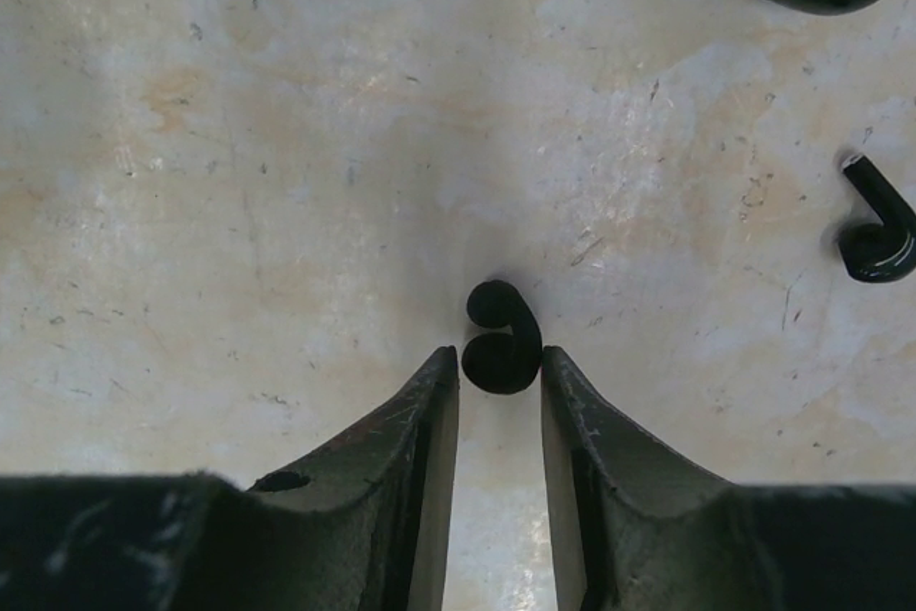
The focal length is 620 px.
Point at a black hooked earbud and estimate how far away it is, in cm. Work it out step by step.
Position in the image: (501, 358)
Edge pixels: (498, 392), (509, 285)
Size in pixels = sqrt((509 - 498)^2 + (392 - 285)^2) = 108 px
Real size ≈ 2.7 cm
Distance from the camera = focal length * real size / size in pixels = 620 * 2.7 / 108 = 15.5 cm
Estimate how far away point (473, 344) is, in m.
0.154
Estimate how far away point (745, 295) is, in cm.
16.0
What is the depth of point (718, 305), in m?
0.160
